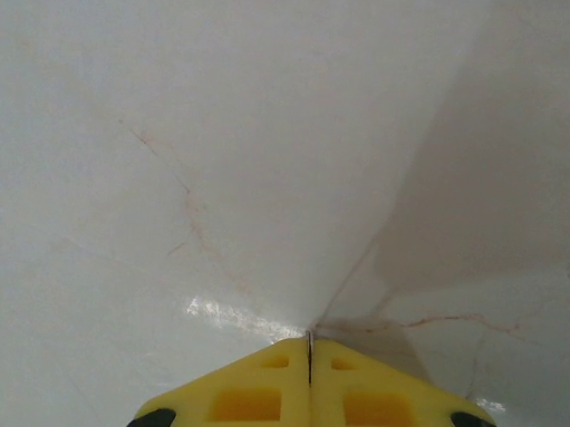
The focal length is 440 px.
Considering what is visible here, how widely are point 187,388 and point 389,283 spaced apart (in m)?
0.05

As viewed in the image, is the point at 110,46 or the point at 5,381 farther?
the point at 5,381

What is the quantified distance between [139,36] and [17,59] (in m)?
0.04

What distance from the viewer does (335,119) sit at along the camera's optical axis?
93 mm

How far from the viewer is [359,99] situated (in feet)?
0.30

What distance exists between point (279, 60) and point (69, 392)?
0.384 feet

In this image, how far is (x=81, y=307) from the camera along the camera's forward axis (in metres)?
0.13

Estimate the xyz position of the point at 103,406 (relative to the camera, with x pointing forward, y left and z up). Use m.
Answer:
(0.133, 0.054, -0.057)

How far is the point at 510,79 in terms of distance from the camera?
3.15 inches

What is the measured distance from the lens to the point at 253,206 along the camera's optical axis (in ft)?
0.34

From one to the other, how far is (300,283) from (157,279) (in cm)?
4.0

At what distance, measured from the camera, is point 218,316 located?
0.11 metres

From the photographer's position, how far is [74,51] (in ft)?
0.38

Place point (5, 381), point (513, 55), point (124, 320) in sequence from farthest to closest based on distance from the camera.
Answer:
point (5, 381)
point (124, 320)
point (513, 55)

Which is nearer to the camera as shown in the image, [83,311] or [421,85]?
[421,85]

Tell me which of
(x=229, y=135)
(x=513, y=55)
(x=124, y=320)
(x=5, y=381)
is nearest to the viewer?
(x=513, y=55)

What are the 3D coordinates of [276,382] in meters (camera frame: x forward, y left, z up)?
(0.073, 0.001, -0.028)

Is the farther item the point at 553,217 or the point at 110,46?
the point at 110,46

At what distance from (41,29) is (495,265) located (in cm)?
12.6

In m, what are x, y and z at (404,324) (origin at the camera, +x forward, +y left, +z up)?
(0.096, -0.026, -0.025)

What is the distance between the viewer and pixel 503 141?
0.270 feet

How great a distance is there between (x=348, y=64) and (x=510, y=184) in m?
0.04

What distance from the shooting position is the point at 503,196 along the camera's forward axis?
0.276ft
